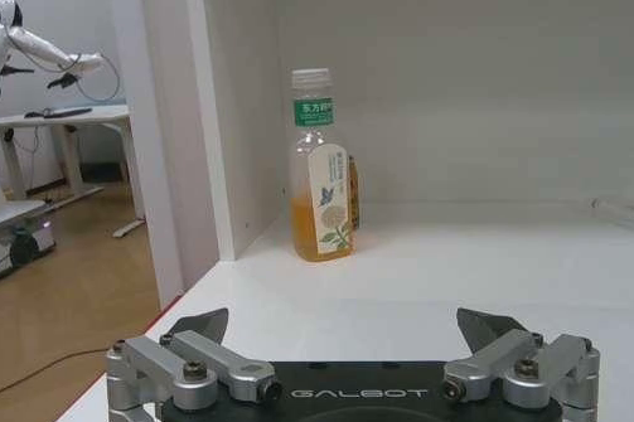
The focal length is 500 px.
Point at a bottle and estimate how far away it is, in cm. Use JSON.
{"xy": [318, 156], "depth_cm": 51.1}
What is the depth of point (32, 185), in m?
4.078
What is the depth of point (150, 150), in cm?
81.2
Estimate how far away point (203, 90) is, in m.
0.509
